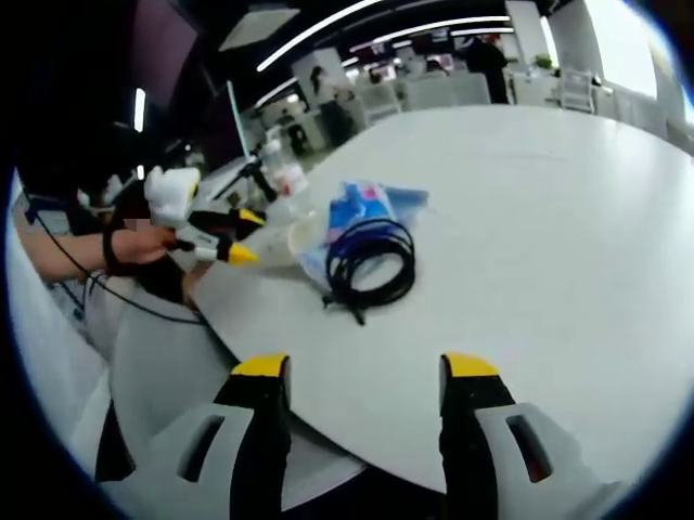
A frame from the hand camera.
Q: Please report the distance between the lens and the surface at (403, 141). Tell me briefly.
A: I'd estimate 0.621 m.
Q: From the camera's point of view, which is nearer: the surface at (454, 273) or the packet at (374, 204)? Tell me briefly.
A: Should be the surface at (454, 273).
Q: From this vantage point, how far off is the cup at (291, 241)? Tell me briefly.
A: That's 0.321 m.
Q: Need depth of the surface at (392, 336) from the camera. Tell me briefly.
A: It's about 0.219 m away.
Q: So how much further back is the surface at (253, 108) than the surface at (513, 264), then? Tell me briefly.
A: Roughly 3.526 m.
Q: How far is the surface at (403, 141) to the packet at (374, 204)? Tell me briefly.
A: Roughly 0.382 m in a straight line.
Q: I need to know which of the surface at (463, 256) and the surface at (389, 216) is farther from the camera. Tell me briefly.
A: I think the surface at (389, 216).
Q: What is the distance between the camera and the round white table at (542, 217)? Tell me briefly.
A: Looks like 0.240 m.
